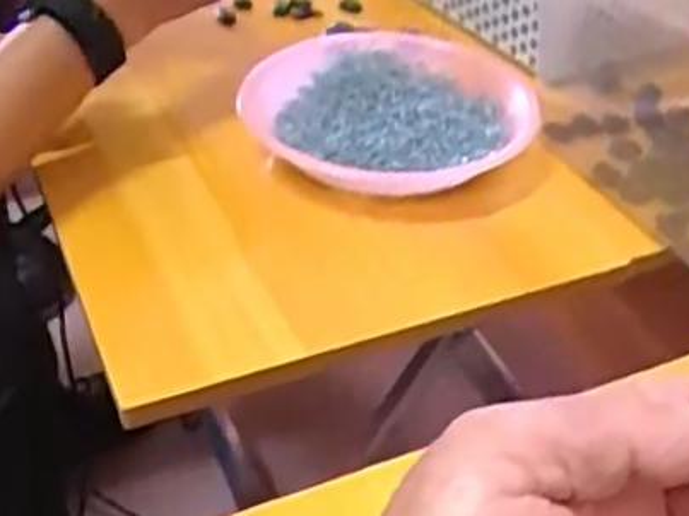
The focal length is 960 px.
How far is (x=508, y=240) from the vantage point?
2.140 feet

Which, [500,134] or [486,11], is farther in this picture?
[486,11]

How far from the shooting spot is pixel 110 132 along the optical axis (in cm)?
66.6

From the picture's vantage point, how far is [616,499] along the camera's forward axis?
0.209 meters

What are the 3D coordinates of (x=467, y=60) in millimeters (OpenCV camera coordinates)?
(91, -146, 705)

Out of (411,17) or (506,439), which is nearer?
(506,439)

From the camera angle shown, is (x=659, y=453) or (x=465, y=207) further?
(x=465, y=207)

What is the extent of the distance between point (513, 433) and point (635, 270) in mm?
380

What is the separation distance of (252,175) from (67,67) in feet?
0.481

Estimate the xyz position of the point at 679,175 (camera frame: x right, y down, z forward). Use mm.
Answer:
(220, -55, 624)

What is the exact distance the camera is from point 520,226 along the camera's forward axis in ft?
2.127

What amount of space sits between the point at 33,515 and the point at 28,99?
0.271m

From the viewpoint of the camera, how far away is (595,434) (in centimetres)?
20.0

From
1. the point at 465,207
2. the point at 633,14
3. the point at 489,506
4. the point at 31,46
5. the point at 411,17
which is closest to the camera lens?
the point at 489,506

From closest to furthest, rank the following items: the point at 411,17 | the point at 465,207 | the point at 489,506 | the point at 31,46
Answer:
the point at 489,506, the point at 31,46, the point at 465,207, the point at 411,17

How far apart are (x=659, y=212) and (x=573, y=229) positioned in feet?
0.314

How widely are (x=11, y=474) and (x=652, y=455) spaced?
498 millimetres

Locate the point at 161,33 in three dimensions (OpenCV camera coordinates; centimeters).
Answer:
(-12.2, -15.0, 64.2)

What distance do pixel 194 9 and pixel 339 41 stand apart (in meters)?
0.117

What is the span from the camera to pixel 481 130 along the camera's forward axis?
0.645m

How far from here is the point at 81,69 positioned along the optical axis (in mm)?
602

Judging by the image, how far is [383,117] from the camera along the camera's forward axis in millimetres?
654

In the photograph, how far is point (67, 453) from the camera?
2.003 ft
